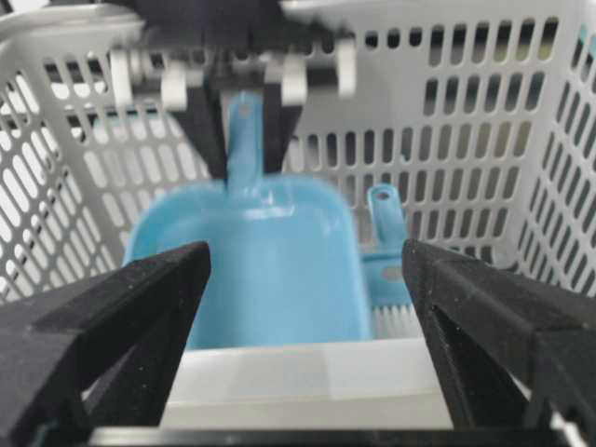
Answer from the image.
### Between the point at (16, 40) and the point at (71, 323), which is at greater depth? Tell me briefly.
The point at (16, 40) is the more distant one.

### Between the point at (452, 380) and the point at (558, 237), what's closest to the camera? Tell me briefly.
The point at (452, 380) is nearer.

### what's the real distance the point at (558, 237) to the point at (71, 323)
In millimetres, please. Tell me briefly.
About 385 millimetres.

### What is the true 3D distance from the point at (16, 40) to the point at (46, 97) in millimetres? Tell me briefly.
Straight line: 40 millimetres.

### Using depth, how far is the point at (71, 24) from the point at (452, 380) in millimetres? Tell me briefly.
I get 350 millimetres.

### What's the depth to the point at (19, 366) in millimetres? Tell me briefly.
Somewhere near 80 millimetres.

